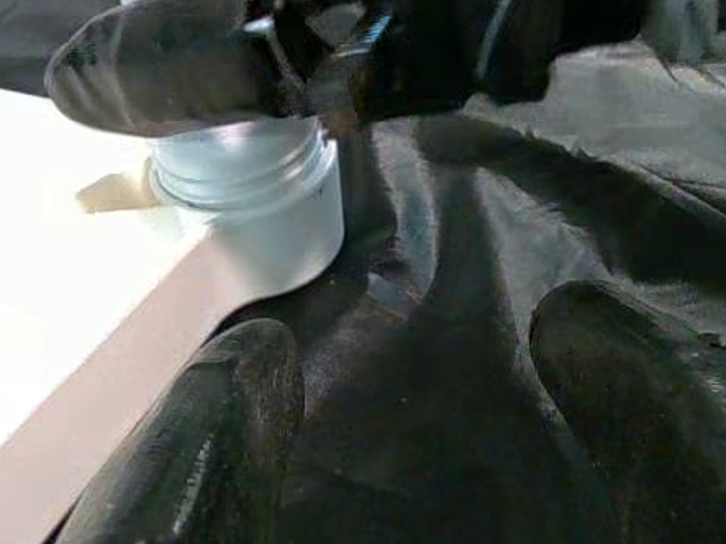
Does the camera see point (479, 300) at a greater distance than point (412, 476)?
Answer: yep
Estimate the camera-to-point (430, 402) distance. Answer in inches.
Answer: about 6.6in
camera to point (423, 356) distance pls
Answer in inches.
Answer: about 7.0in
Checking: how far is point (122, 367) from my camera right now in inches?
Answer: about 5.8in
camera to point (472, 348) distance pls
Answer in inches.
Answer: about 6.9in
